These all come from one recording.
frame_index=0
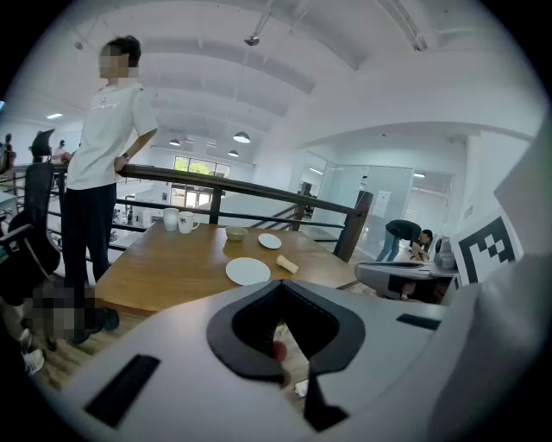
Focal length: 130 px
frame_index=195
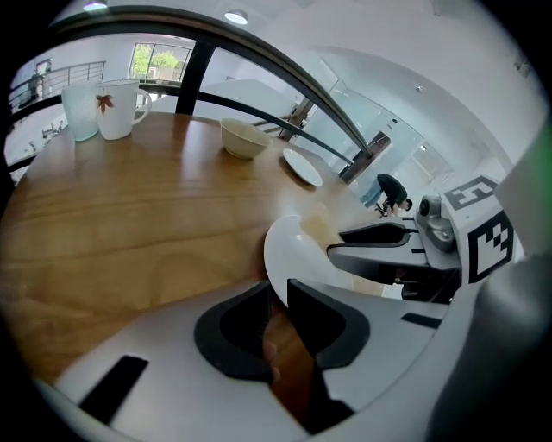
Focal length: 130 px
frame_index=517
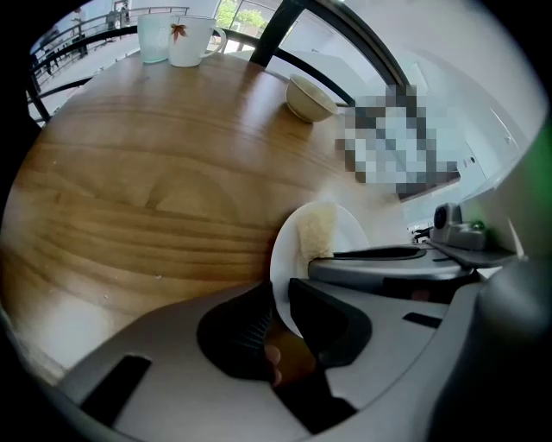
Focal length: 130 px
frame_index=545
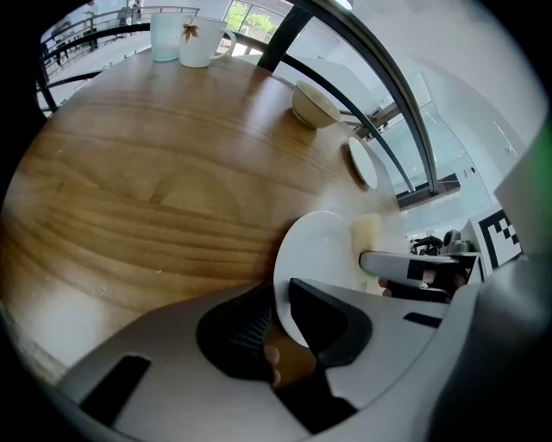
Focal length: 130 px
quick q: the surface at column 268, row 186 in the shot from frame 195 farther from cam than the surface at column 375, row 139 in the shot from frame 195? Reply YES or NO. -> NO
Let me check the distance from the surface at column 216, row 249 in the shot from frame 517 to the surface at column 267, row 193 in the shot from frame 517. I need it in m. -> 0.07 m
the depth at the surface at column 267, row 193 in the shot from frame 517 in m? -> 0.13 m
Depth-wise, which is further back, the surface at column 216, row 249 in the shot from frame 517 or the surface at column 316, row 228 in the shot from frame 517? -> The surface at column 316, row 228 in the shot from frame 517
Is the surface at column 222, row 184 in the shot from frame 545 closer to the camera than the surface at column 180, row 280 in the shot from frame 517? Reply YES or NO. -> NO
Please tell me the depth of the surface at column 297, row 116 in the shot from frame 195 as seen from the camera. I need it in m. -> 1.83 m
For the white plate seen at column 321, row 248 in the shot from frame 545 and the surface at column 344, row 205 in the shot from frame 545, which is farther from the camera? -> The surface at column 344, row 205 in the shot from frame 545
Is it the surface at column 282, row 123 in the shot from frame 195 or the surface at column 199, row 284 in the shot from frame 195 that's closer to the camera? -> The surface at column 199, row 284 in the shot from frame 195
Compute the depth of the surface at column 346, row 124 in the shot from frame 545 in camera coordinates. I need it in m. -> 0.37 m
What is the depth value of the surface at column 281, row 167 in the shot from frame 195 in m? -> 0.31 m
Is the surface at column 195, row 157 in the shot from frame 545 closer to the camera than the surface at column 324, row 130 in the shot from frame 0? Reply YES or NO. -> YES
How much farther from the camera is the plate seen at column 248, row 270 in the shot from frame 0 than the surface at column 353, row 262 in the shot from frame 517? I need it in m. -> 0.36 m
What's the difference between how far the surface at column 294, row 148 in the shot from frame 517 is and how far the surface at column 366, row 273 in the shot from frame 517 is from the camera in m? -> 0.11 m
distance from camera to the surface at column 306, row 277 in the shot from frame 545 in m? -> 0.13 m
